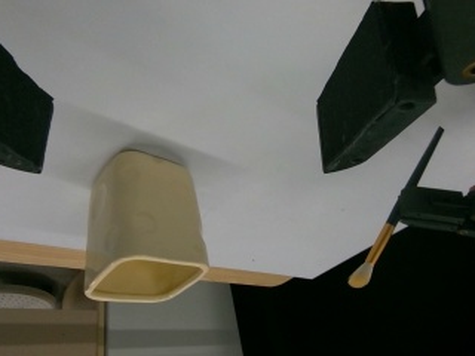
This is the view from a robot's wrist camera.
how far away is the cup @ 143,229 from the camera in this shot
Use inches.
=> 9.1 inches.
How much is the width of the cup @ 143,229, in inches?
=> 3.7 inches.
